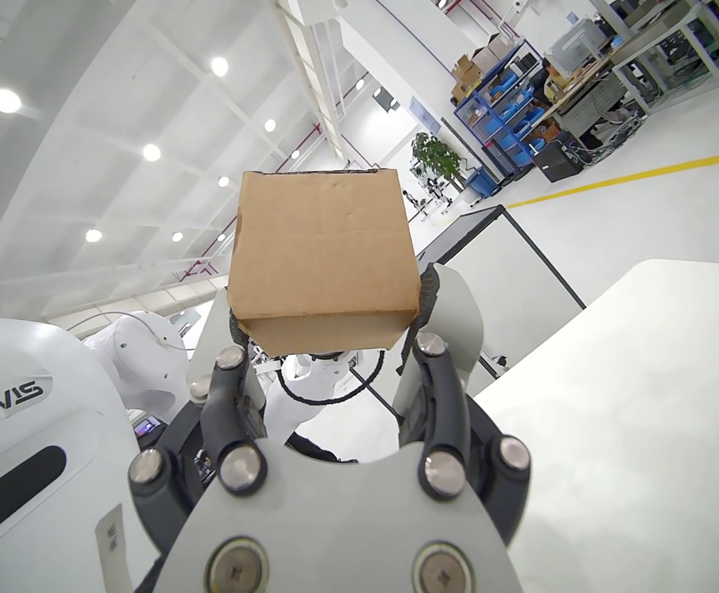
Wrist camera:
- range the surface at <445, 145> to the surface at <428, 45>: 160.1 cm.
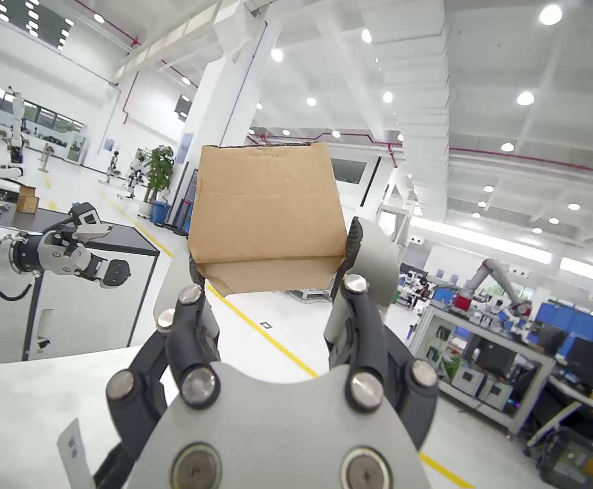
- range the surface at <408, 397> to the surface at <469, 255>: 740.3 cm.
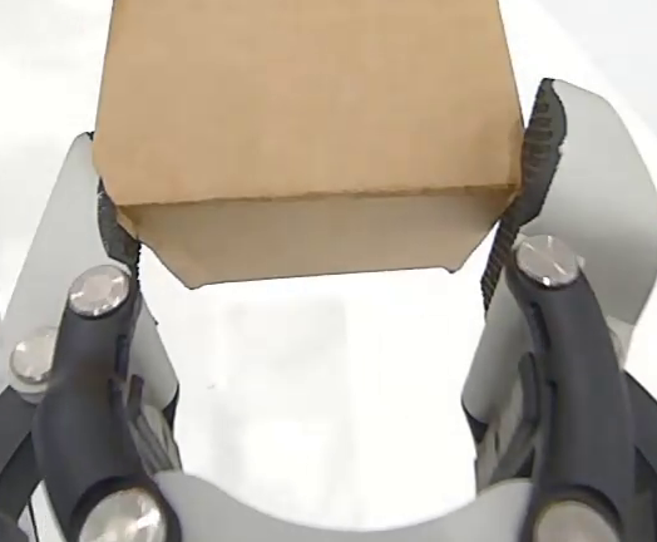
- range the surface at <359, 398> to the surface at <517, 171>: 38.3 cm.
